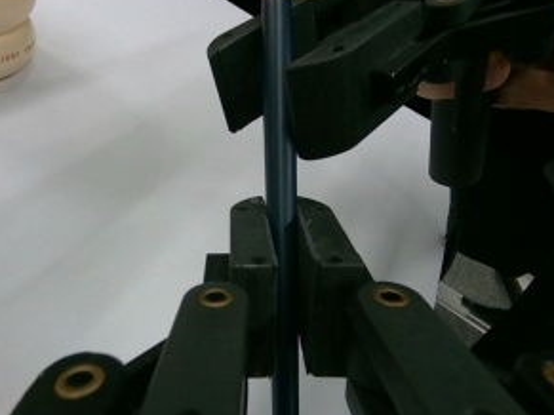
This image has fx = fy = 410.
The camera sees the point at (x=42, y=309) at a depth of 6.9 in.
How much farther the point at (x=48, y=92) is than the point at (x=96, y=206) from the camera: 1.7 in.
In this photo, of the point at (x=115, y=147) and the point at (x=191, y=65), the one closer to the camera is the point at (x=115, y=147).
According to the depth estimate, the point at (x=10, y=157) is 8.7 in from the camera.
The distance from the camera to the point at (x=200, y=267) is 8.9 in.
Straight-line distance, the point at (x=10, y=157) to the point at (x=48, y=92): 2.7 in.
